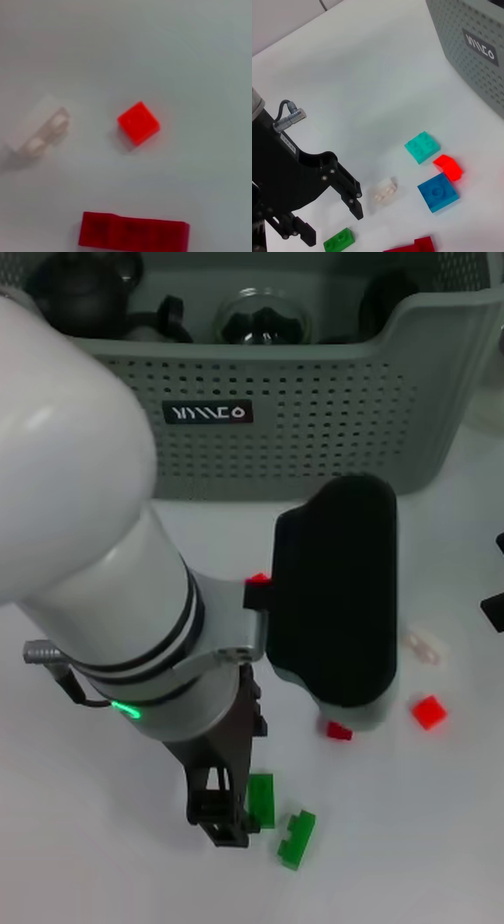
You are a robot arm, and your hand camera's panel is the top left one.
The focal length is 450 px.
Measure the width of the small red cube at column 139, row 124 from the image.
About 16 mm
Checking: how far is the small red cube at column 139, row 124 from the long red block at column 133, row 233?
About 53 mm
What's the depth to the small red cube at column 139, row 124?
About 222 mm
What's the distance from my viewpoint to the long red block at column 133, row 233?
About 208 mm
